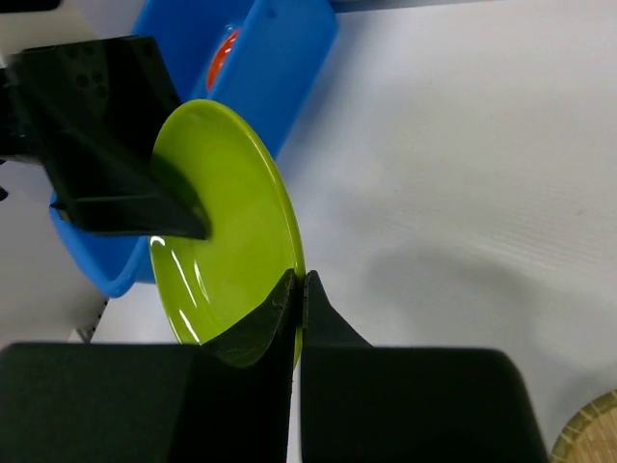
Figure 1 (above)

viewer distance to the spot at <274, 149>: 53.7 centimeters.
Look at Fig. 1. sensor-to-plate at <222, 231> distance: 20.8 centimeters.
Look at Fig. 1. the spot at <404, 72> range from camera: 45.6 centimeters.
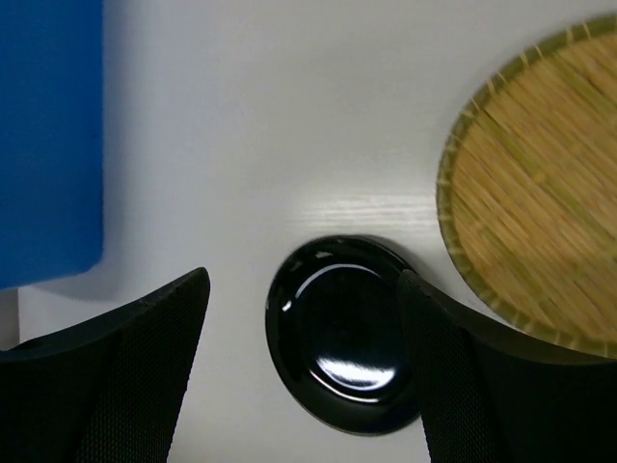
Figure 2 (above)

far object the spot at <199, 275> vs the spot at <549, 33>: The spot at <549, 33>.
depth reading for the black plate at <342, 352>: 29.4 centimeters.
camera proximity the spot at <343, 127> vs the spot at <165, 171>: The spot at <343, 127>.
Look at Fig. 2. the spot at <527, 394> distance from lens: 5.7 centimeters.
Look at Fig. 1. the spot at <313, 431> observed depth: 3.0 centimeters.
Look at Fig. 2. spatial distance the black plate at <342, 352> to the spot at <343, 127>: 17.5 centimeters.
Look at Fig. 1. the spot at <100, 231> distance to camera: 22.6 centimeters.
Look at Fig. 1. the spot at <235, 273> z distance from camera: 20.4 centimeters.
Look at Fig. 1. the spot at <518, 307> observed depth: 31.3 centimeters.
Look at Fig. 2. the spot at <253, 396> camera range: 35.6 centimeters.
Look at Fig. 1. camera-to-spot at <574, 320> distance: 28.8 centimeters.
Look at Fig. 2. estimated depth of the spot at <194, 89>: 38.9 centimeters.
